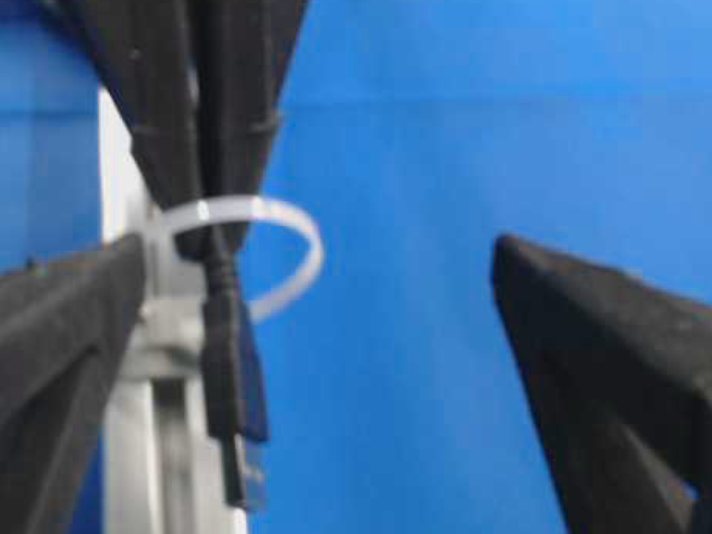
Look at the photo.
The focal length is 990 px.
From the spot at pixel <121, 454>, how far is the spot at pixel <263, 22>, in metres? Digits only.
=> 0.10
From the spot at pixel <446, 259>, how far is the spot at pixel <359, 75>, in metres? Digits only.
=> 0.08
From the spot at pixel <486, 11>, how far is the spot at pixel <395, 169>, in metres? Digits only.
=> 0.09
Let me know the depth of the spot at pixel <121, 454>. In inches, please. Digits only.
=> 8
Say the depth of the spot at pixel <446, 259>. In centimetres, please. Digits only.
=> 29
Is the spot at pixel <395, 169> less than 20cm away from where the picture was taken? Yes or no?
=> no
